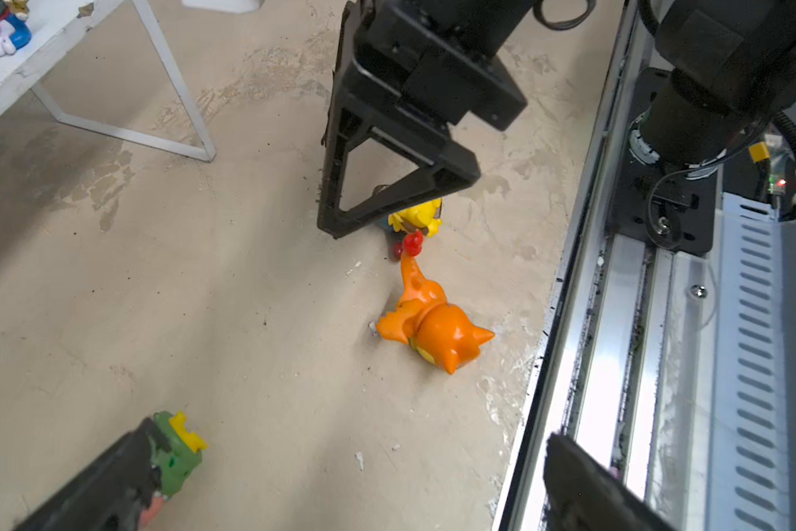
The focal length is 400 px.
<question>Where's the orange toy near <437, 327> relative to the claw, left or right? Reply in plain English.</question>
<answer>Right, no doubt.</answer>
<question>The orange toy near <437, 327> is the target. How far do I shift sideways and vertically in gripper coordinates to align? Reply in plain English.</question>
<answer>It's 5.9 centimetres right and 7.7 centimetres down in the gripper's frame.</answer>
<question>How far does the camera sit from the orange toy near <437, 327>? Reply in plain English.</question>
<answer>Estimated at 25.3 centimetres.</answer>
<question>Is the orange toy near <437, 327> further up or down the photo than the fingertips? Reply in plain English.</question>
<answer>In the photo, the orange toy near <437, 327> appears further up.</answer>
